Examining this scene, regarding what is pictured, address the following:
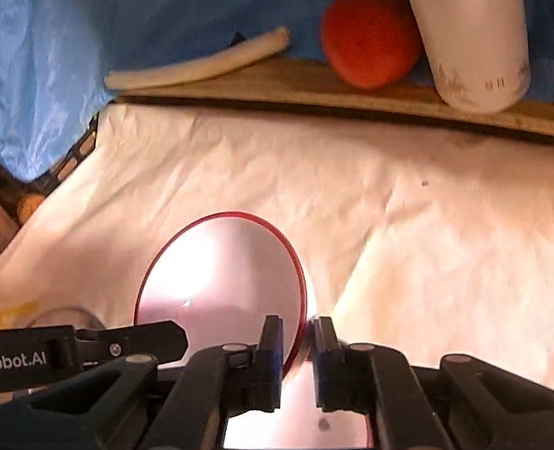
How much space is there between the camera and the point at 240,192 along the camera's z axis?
1.289 feet

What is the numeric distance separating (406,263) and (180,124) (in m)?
0.31

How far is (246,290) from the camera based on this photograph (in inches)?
6.73

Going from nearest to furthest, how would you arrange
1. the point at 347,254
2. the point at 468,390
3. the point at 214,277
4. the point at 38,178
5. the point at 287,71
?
the point at 468,390 → the point at 214,277 → the point at 347,254 → the point at 287,71 → the point at 38,178

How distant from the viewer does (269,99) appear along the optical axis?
36.1 centimetres

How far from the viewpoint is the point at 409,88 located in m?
0.28

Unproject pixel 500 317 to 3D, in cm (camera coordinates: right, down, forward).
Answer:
(13.3, 5.6, 23.8)

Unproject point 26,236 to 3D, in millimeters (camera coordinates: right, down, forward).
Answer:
(-293, 14, 459)

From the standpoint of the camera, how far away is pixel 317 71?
0.34m

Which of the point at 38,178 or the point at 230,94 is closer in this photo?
the point at 230,94

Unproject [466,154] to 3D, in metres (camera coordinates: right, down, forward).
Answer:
(0.136, -0.051, 0.298)

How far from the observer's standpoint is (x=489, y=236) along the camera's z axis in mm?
269

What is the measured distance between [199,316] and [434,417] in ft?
0.41

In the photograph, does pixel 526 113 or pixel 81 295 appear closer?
pixel 526 113

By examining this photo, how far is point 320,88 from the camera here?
325 mm

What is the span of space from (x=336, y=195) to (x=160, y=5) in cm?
26.7

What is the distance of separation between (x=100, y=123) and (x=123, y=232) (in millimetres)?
194

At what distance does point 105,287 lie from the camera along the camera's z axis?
0.40 metres

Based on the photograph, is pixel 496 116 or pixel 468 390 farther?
pixel 496 116

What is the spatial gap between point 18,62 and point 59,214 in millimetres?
188

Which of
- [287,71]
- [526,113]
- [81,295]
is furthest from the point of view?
[81,295]

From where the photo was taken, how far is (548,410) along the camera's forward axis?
0.197ft

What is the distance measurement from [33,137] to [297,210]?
33.5 cm
